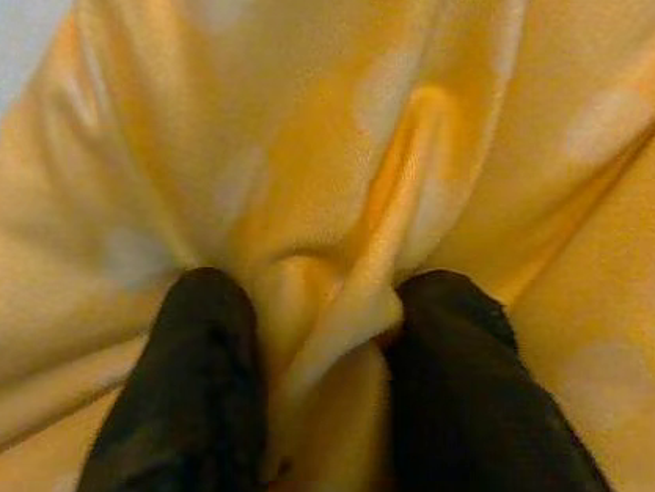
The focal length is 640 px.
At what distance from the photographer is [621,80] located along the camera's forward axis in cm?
8.2

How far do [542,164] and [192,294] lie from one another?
0.048 m

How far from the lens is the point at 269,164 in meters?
0.084

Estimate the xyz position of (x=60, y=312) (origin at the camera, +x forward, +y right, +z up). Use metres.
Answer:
(0.096, -0.042, -0.010)

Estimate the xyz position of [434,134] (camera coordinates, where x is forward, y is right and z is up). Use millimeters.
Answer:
(81, 13, 14)

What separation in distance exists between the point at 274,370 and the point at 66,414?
0.155 ft

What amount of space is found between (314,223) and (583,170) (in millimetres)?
36

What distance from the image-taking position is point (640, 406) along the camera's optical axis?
83 mm

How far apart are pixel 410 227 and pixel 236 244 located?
0.024 meters

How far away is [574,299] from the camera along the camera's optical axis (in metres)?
0.089

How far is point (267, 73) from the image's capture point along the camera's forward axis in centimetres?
7.9

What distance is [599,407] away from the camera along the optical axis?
84mm

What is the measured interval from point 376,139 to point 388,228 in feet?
0.036

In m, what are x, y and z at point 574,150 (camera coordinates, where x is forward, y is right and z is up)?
(0.084, 0.031, 0.012)

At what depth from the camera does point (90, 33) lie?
0.078 meters

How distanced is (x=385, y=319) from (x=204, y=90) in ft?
0.120

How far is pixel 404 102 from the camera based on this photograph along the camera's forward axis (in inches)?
3.11

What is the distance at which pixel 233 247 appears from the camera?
0.088 m
